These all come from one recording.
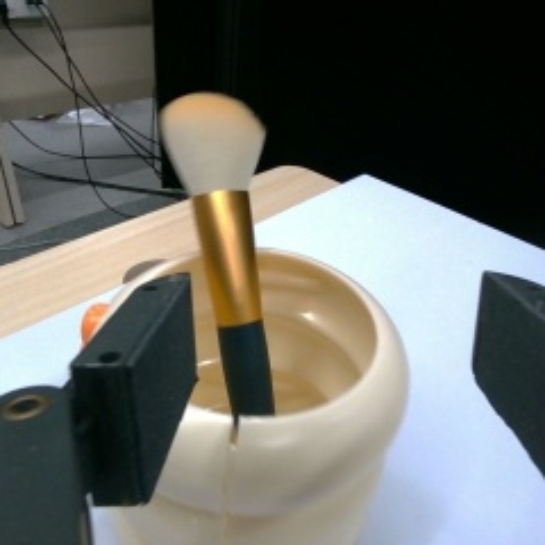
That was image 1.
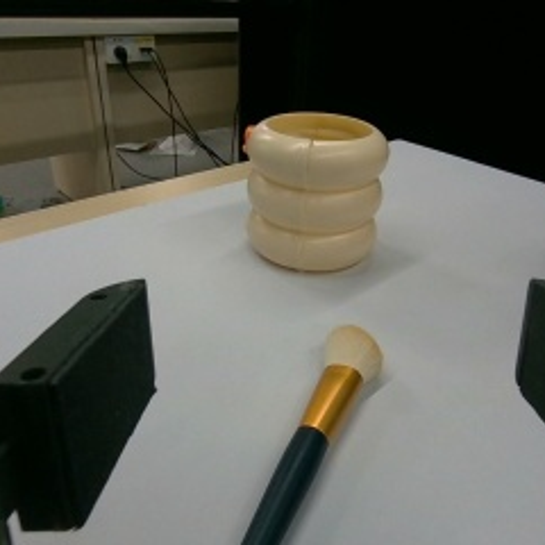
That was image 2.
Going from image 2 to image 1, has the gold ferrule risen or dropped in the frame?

Risen

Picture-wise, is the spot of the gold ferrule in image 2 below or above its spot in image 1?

Below

